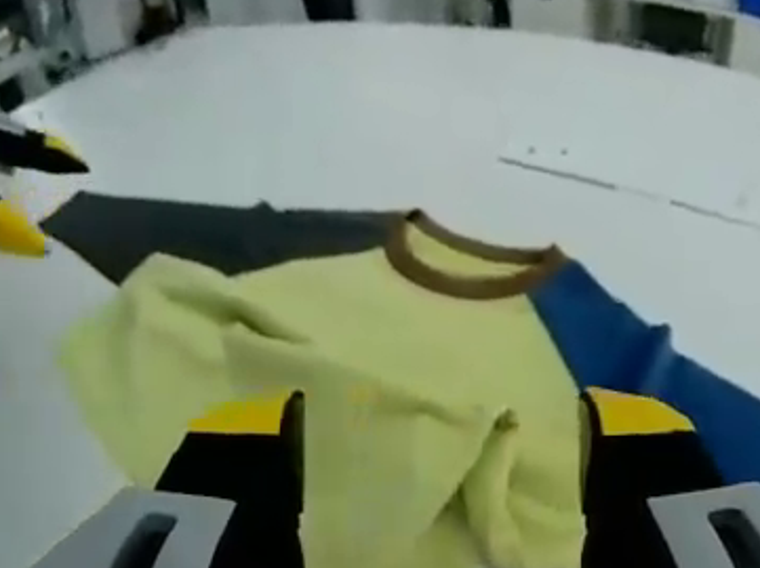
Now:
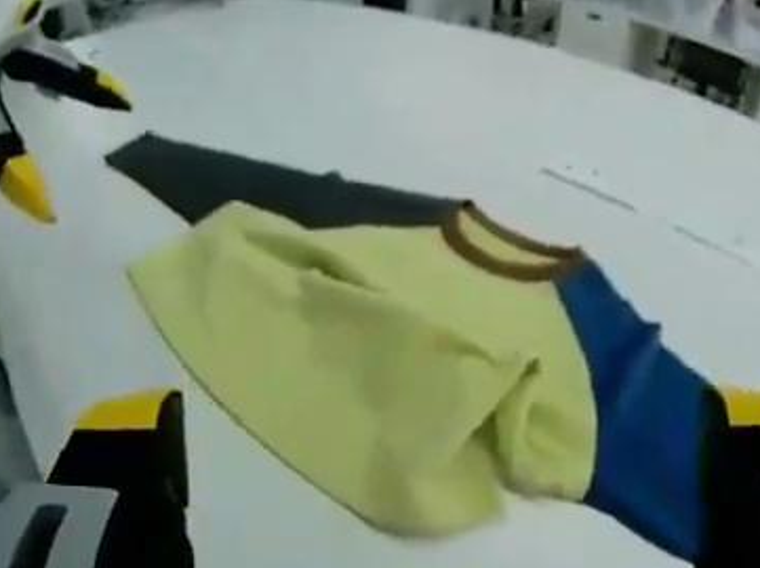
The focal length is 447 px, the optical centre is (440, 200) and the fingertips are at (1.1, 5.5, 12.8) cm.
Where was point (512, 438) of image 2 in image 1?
[489, 515]
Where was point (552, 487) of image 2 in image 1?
out of view
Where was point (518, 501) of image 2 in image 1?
out of view
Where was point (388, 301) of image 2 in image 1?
[317, 355]
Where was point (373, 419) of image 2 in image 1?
[315, 507]
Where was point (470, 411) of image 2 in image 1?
[429, 489]
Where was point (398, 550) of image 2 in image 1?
out of view
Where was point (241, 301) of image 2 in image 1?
[162, 372]
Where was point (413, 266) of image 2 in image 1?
[351, 303]
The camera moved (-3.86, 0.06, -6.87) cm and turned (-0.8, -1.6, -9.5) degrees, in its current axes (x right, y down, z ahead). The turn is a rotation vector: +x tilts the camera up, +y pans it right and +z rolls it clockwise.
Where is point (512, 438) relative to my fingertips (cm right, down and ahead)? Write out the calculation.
Match in image 1: (489, 515)
Lens distortion: too large to triangulate
Estimated depth ≈ 22.8 cm
Right of the camera ≈ 4.1 cm
Down from the camera ≈ 13.7 cm
From the fingertips = (right, down, depth) − fingertips = (4.1, 13.7, 22.8) − (1.1, 5.5, 12.8) = (3.0, 8.2, 10.0) cm
If I closed now, would that point be between the fingertips? no
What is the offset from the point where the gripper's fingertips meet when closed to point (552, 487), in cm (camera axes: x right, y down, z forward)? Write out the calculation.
Match in image 1: out of view, so can't triangulate
Estimated depth ≈ 21.0 cm
Right of the camera ≈ 6.4 cm
Down from the camera ≈ 16.3 cm
From the fingertips = (right, down, depth) − fingertips = (6.4, 16.3, 21.0) − (1.1, 5.5, 12.8) = (5.3, 10.8, 8.2) cm
If I closed now, would that point be between the fingertips? no
